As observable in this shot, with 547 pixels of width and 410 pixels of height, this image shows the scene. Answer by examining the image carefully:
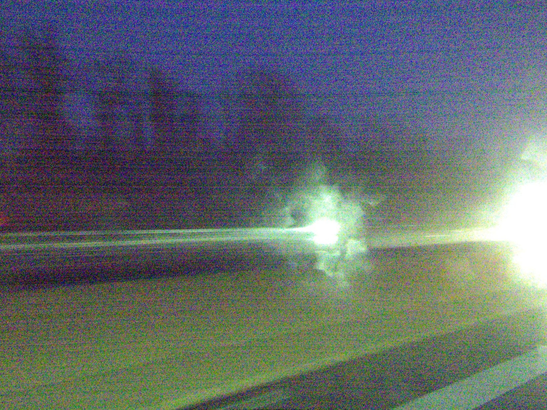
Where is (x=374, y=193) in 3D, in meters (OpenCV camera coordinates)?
(18.21, -1.91, 60.69)

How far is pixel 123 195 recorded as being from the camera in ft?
129

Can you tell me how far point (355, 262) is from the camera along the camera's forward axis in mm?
3763

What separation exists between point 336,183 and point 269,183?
12515 mm

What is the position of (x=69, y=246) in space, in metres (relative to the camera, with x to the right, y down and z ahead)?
(-11.03, 2.15, 18.15)

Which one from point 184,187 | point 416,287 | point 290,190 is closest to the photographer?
point 416,287

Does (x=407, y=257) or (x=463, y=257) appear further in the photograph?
(x=463, y=257)

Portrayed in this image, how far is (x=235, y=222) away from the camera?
4190 centimetres

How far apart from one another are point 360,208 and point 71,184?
4506cm

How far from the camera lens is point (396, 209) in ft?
216

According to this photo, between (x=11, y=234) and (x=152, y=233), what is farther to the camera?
(x=152, y=233)

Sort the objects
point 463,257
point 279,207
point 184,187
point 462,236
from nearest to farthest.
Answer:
point 463,257 → point 462,236 → point 184,187 → point 279,207

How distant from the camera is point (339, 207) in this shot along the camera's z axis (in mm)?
55633

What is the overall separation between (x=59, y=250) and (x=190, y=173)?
2521 centimetres

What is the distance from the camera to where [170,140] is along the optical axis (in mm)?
38872

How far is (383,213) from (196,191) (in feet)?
121

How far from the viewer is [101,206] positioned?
36.2m

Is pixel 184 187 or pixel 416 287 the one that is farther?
pixel 184 187

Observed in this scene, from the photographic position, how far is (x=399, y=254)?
5059mm

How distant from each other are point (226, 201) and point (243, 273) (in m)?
42.3

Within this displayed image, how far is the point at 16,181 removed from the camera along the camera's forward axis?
122 ft

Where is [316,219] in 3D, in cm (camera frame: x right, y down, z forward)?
(647, 212, 5050)

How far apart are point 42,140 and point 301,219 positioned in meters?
35.8
